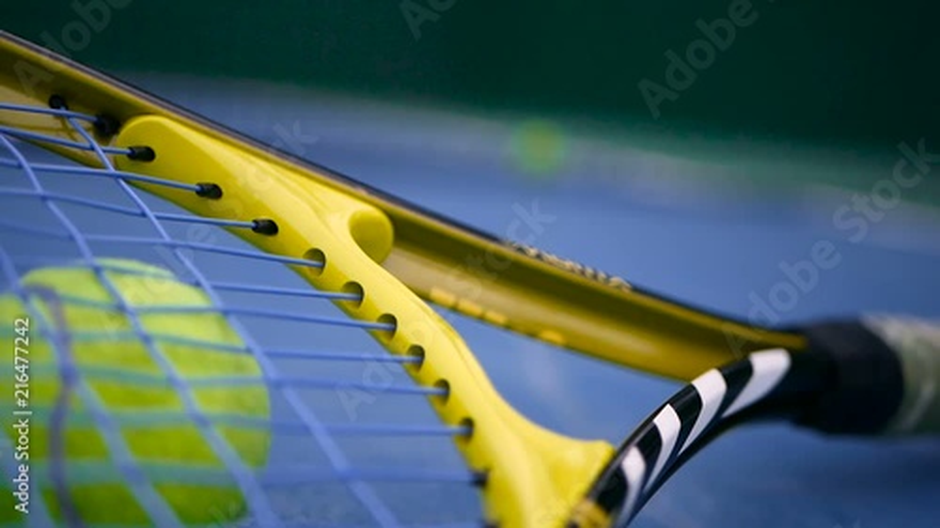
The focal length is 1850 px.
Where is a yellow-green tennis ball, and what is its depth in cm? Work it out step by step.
Pixel: (538, 149)
Edge pixels: (529, 175), (549, 121)
Size in the image = sqrt((549 - 529)**2 + (175 - 121)**2) = 58 px
True size ~ 6.7 cm
Distance = focal length * true size / size in the image = 1850 * 6.7 / 58 = 213.7 cm
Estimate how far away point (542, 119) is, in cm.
215.4
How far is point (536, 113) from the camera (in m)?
2.155
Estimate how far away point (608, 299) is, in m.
1.344
